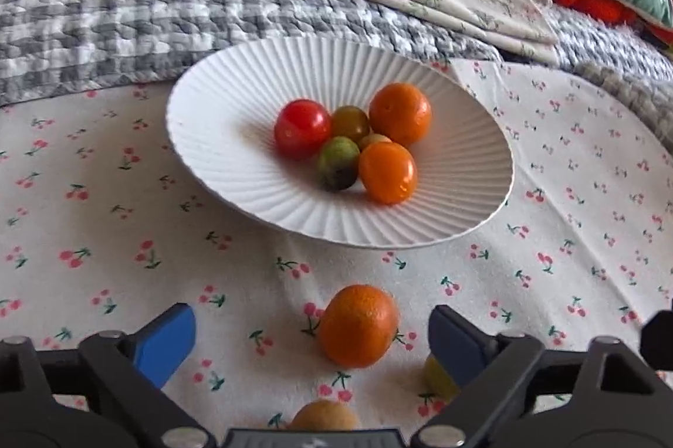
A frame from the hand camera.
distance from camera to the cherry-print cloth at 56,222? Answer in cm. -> 21.9 centimetres
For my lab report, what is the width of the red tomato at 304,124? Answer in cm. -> 3.5 centimetres
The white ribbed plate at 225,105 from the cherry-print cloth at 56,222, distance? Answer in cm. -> 13.0 centimetres
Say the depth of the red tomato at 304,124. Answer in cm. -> 26.1 centimetres
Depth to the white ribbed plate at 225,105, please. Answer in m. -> 0.275 metres
